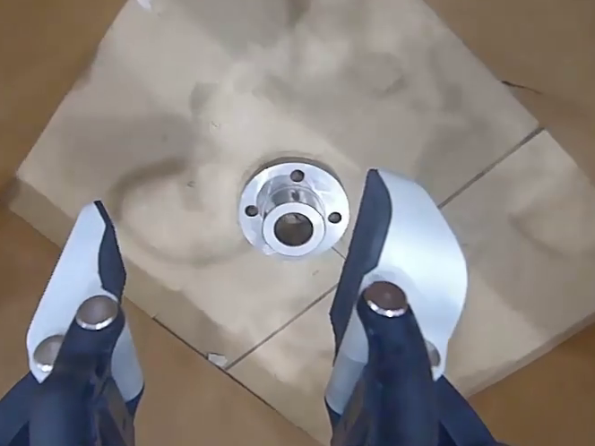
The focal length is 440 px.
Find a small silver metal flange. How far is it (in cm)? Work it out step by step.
Location: (291, 209)
Endpoints: (293, 161), (293, 258)
Apparent size = 258 - 161 = 97 px
True size ~ 4.8 cm
Depth = focal length * true size / apparent size = 440 * 4.8 / 97 = 21.8 cm
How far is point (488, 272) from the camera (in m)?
0.230
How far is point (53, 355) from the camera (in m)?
0.081
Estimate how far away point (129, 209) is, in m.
0.244
